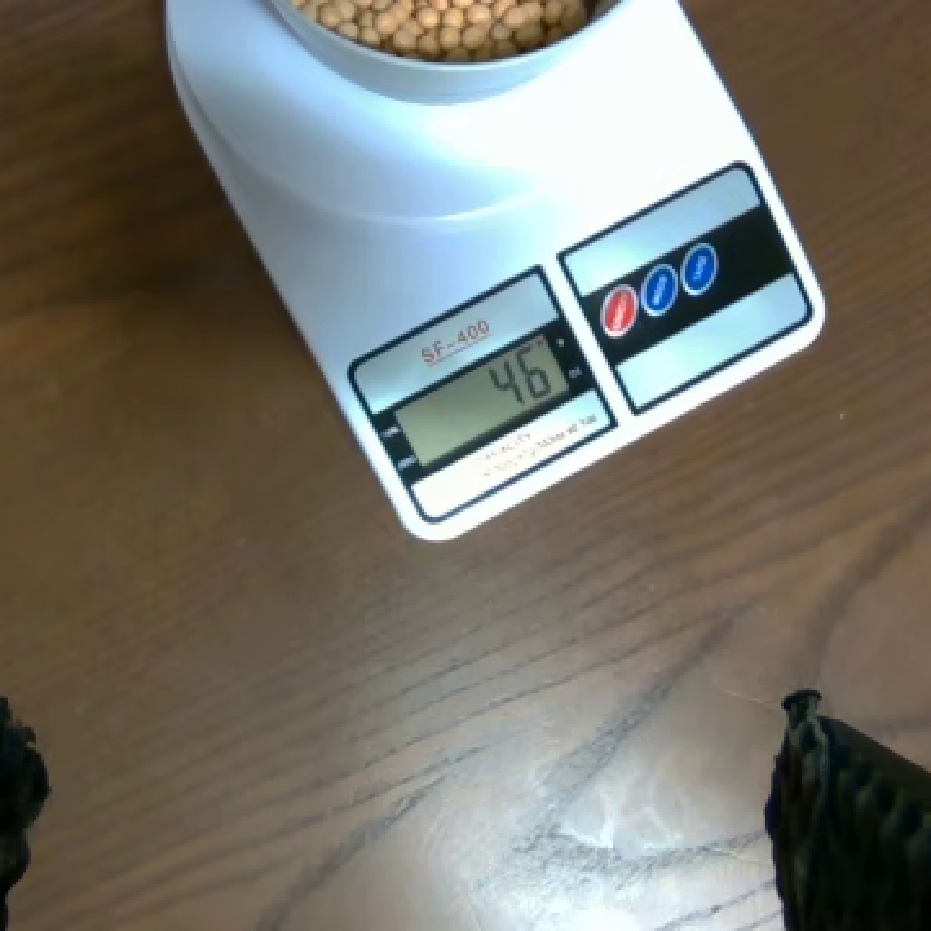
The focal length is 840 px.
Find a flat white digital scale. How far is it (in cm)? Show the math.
Position in the image: (459, 259)
Edges: (278, 287), (709, 57)
Size in pixels = sqrt((709 - 278)^2 + (287 - 57)^2) = 489 px
Physical size ≈ 15.1 cm
Distance = focal length * physical size / size in pixels = 840 * 15.1 / 489 = 25.9 cm
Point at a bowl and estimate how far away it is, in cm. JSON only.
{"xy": [433, 76], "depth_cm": 21.0}
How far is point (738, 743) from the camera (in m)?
0.275
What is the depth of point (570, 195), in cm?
25.5
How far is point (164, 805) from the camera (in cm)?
26.6
